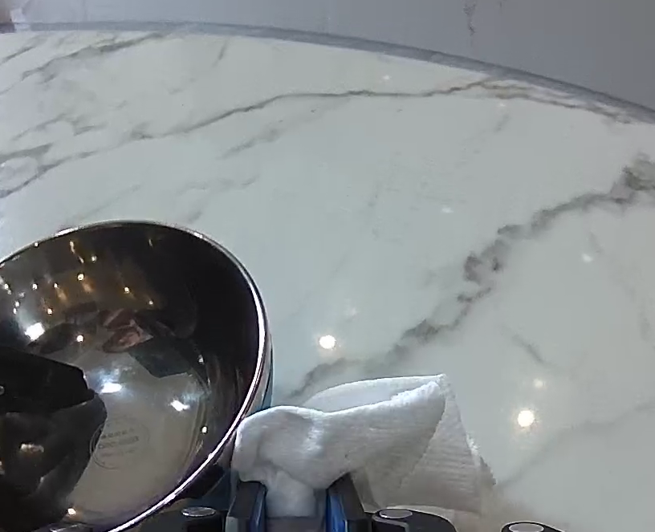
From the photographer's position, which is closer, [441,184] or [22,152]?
[441,184]

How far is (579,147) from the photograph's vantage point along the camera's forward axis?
365 mm

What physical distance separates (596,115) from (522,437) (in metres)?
0.274

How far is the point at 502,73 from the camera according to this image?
1.353 metres

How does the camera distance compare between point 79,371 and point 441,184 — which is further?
point 441,184

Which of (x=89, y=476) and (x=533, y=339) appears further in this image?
(x=533, y=339)

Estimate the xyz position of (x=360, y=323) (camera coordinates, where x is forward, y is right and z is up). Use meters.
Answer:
(0.268, 0.015, -0.026)

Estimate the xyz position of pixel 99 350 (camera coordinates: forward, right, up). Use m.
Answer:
(0.218, -0.088, -0.031)

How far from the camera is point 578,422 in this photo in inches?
8.77

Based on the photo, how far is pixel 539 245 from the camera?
29.8cm

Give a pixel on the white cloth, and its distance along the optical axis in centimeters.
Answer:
(349, 433), 12.5 centimeters

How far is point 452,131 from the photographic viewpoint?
1.253 ft

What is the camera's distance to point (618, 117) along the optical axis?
0.393 m

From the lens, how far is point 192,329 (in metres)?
0.206

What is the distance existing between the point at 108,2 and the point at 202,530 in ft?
6.801

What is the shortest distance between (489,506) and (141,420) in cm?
13.2

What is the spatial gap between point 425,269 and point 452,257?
1.6cm

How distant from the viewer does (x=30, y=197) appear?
37.0cm
